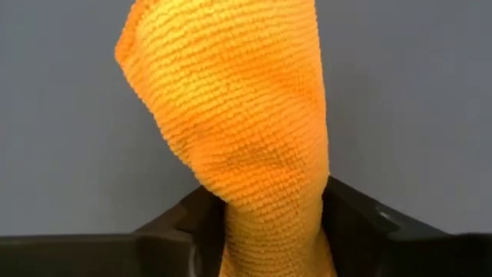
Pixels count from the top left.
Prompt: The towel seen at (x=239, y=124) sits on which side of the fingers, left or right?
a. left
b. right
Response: a

